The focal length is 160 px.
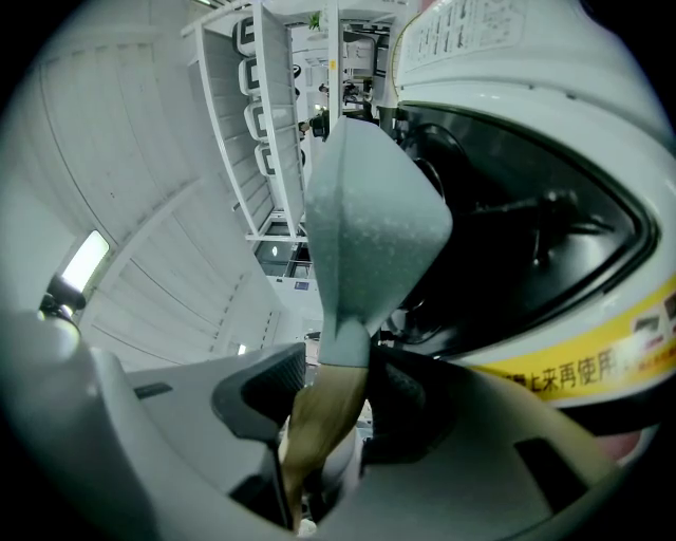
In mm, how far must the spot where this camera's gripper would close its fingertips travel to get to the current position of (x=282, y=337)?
4976

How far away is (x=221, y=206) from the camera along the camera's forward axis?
2104 millimetres

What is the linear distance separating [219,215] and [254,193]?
1.200m

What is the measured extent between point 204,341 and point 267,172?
8.361ft

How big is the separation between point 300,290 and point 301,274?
0.634 meters

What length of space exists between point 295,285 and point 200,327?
3437 mm

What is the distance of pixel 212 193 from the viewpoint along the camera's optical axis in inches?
73.88

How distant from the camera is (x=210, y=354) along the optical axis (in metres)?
2.032

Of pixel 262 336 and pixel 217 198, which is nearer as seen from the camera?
pixel 217 198

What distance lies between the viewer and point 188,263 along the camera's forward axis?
1.671m

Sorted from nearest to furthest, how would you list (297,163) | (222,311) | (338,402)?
(338,402), (297,163), (222,311)

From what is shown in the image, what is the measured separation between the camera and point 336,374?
70 millimetres

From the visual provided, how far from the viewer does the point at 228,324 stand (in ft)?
7.889

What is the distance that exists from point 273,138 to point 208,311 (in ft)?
8.235

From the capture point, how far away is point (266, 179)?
5.323 ft

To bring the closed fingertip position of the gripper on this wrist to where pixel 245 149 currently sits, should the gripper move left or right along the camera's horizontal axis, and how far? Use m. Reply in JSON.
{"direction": "left", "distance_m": 0.828}

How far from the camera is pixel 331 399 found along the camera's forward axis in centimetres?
6.5

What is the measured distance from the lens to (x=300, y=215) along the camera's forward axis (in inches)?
68.61

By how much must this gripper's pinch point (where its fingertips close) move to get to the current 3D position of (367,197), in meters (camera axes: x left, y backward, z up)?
(-0.017, 0.055, 0.077)

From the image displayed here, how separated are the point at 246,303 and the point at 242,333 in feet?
2.095

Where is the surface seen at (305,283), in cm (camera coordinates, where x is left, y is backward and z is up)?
(104.4, -530.4, -49.7)

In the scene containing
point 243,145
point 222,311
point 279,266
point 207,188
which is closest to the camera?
point 243,145

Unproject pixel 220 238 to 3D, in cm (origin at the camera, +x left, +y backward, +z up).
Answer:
(188.5, -223.6, 49.6)

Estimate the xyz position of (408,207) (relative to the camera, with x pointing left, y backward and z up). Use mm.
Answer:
(-25, -52, 22)

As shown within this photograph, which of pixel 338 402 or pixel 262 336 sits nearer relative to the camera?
pixel 338 402

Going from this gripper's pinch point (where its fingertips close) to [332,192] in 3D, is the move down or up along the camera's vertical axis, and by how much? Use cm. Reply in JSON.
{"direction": "up", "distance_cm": 7.9}

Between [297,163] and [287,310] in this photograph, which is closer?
[297,163]
